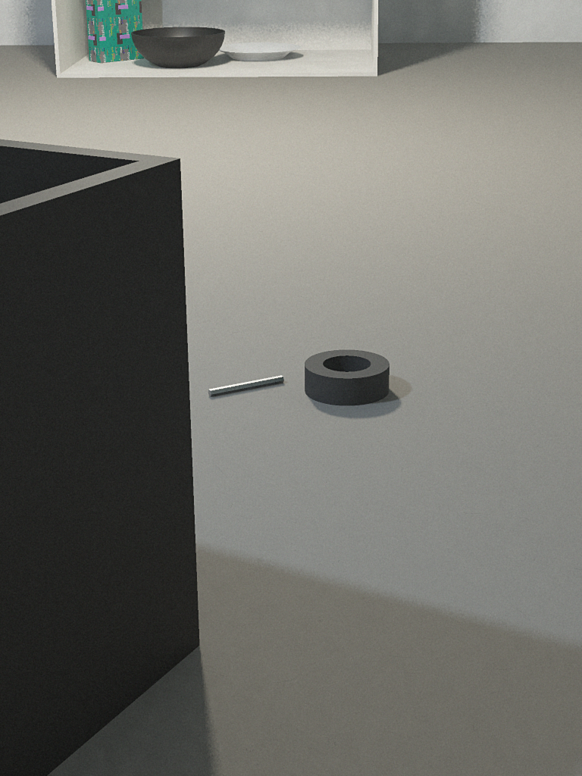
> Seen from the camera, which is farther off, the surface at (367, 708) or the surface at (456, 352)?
The surface at (456, 352).
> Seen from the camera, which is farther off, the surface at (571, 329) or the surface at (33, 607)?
The surface at (571, 329).
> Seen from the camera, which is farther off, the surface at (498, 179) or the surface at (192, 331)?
The surface at (498, 179).
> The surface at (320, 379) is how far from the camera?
88.2 centimeters.
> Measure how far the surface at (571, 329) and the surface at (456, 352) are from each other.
10.4 centimeters.
